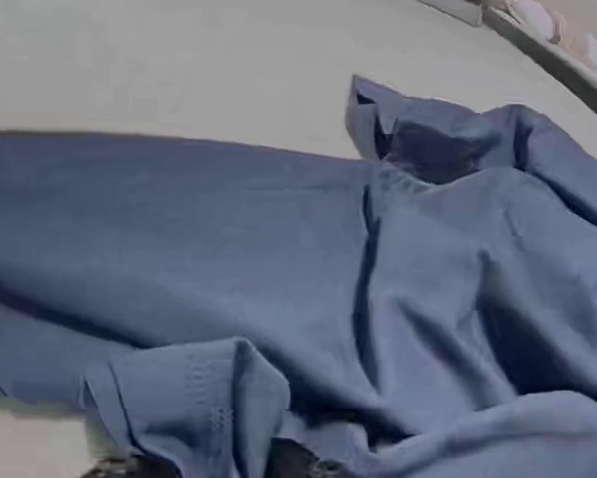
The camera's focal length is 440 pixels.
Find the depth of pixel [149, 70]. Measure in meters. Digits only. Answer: 0.284
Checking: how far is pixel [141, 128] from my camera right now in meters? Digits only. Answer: 0.231
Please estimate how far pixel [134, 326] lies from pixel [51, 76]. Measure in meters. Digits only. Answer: 0.209
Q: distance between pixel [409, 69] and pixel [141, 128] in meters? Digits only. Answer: 0.358
